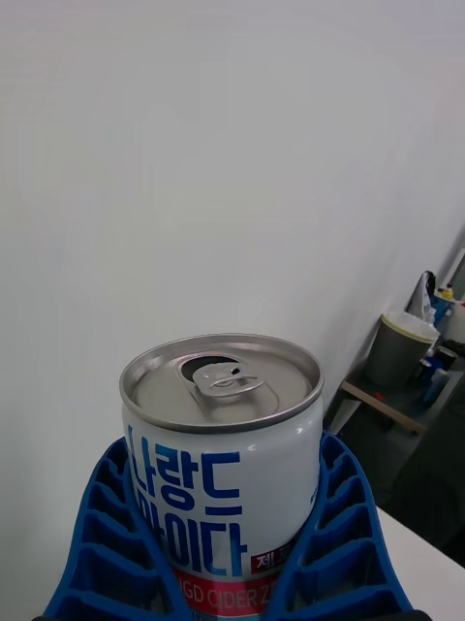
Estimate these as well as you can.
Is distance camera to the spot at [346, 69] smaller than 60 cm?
yes

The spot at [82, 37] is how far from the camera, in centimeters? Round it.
approximately 19 cm

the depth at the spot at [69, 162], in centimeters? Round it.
approximately 21 cm

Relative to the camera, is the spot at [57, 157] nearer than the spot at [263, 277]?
yes

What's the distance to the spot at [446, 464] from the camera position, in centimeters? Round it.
approximately 95 cm

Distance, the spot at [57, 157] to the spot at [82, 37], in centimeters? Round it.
approximately 6 cm

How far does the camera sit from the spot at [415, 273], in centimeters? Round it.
approximately 163 cm

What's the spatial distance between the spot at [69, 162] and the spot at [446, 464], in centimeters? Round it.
approximately 107 cm

